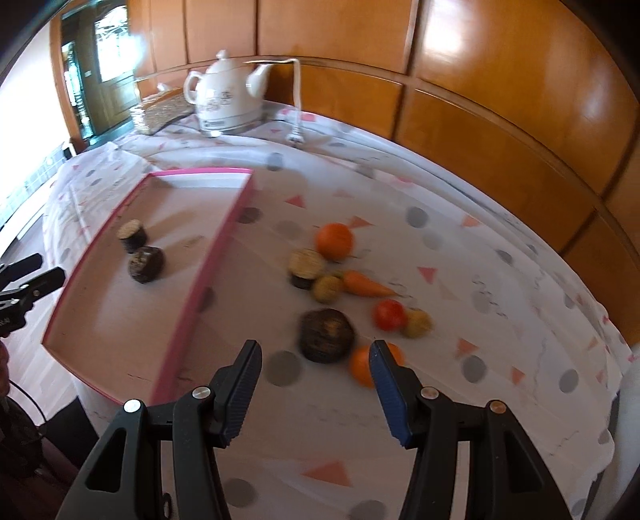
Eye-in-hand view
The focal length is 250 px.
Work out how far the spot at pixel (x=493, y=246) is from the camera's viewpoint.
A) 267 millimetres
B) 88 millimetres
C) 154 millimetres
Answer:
A
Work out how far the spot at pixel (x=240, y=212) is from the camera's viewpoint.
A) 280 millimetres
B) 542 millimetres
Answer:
A
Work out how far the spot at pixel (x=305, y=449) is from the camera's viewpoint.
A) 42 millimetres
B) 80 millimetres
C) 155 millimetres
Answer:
C
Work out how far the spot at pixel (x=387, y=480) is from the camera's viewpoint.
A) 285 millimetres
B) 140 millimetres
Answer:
B
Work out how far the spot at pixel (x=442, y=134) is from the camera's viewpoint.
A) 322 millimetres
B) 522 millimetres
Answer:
A
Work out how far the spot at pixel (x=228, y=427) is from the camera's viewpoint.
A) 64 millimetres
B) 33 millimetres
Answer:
A
